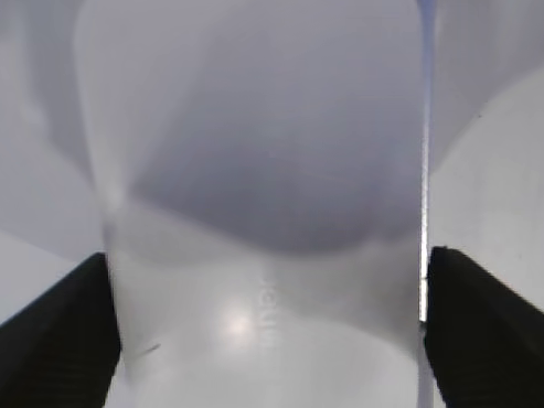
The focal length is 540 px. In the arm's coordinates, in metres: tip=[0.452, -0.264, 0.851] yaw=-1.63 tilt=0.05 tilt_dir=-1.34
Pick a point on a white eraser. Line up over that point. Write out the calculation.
White eraser: at (255, 180)
Going straight down, the gripper lands at: (273, 284)
Offset right in the picture ~ -0.004 m
Offset up in the picture ~ 0.029 m
Picture right, in the arm's axes = (cos(yaw), sin(yaw)) = (cos(-1.63), sin(-1.63)) = (-0.059, -0.998)
Picture up, in the arm's axes = (-sin(yaw), cos(yaw)) = (0.998, -0.059)
Move = offset right * picture right + offset up * picture up = -0.004 * (-0.059, -0.998) + 0.029 * (0.998, -0.059) = (0.029, 0.002) m
New position = tip + move = (0.452, -0.264) + (0.029, 0.002) = (0.481, -0.262) m
Length of the move = sqrt(0.029**2 + 0.002**2) = 0.029 m
Lined up before the move (within 0.02 m)? 0.029 >= 0.02, so no
